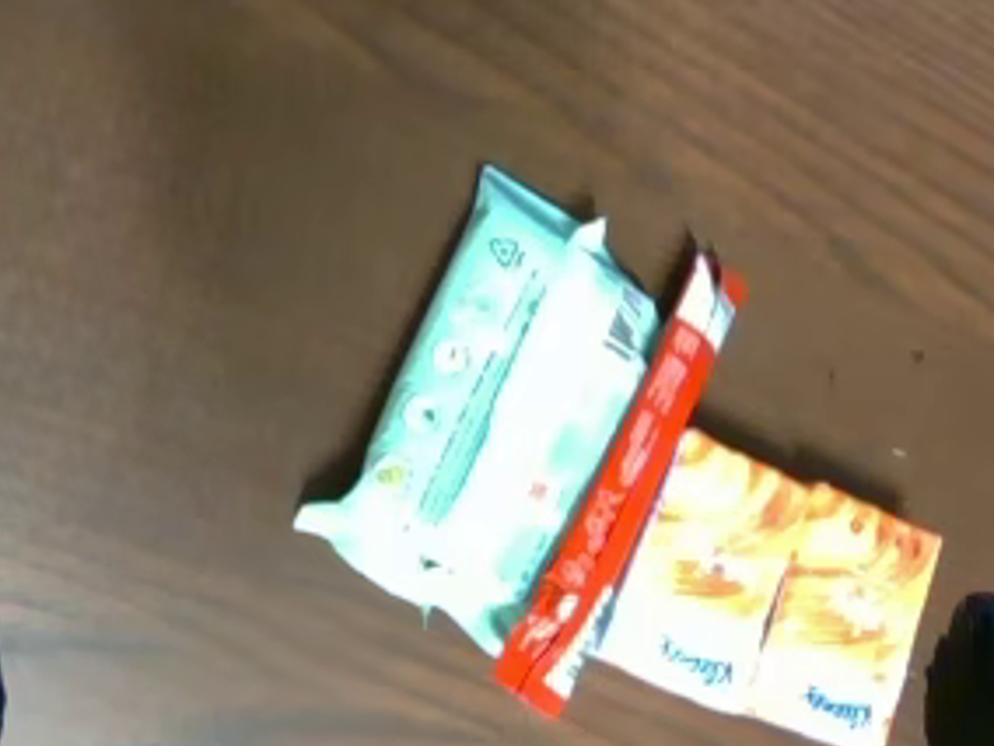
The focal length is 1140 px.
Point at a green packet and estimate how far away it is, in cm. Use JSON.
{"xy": [530, 355], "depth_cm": 33.9}
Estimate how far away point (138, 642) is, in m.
0.319
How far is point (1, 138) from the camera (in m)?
0.321
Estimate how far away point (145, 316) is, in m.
0.329
